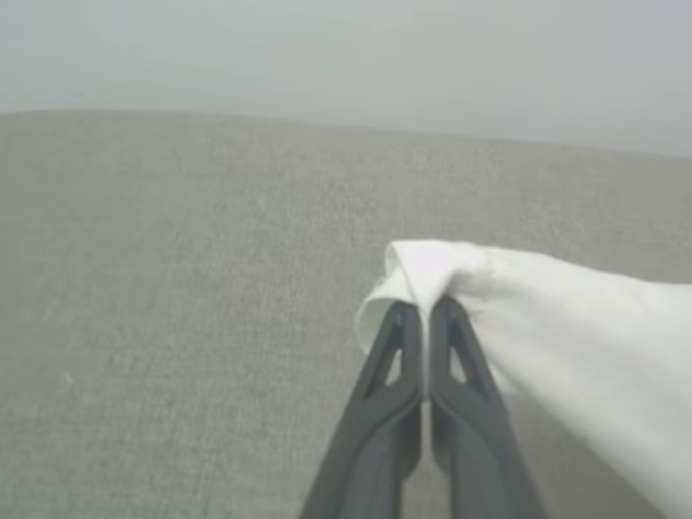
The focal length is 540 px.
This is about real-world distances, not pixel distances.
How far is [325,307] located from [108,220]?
0.432 ft

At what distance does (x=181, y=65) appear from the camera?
22.65 inches

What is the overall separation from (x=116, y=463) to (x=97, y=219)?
0.500 ft

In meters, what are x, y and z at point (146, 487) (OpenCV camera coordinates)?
(-0.065, 0.075, 0.187)

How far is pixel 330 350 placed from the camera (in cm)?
23.0

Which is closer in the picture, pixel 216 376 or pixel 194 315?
pixel 216 376

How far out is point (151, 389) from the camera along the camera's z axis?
0.713 ft

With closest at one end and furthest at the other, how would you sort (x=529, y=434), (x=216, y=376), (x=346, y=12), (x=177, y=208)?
(x=529, y=434)
(x=216, y=376)
(x=177, y=208)
(x=346, y=12)

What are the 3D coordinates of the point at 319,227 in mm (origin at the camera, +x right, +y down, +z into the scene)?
(-14, -18, 300)

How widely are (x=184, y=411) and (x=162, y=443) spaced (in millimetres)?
14

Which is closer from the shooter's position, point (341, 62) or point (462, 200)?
point (462, 200)

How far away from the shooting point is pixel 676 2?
475 millimetres

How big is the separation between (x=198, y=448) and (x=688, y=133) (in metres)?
0.599

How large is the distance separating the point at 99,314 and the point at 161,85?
0.406 meters

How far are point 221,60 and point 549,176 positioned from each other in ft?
1.188

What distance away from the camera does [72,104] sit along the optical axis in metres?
0.615

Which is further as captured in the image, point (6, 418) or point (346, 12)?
point (346, 12)

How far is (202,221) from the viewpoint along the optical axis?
0.302 metres

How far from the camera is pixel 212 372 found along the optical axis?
0.222 meters

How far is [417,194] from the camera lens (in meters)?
0.332

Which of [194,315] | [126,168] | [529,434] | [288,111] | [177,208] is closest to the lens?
[529,434]

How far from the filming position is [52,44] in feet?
1.901

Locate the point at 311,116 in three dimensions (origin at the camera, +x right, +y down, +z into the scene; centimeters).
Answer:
(-3.4, -15.2, 59.1)
